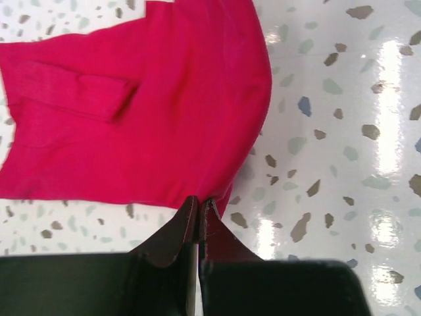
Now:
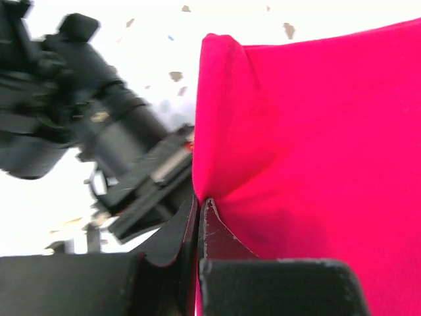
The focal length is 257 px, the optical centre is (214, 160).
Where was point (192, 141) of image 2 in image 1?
moved
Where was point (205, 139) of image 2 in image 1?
moved
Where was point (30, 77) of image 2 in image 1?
moved
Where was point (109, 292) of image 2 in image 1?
on the gripper
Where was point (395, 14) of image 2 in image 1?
out of view
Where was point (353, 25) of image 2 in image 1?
out of view
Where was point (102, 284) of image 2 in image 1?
on the gripper
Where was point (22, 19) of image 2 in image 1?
out of view
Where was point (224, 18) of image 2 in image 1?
out of view
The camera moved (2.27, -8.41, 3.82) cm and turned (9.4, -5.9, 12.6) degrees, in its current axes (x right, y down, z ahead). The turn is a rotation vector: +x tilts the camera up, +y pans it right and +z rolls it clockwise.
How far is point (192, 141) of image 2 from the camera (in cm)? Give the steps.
In image 1: it moved, so can't triangulate
Depth ≈ 16.6 cm
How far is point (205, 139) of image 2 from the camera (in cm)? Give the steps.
In image 1: it moved, so can't triangulate
Depth ≈ 16.1 cm
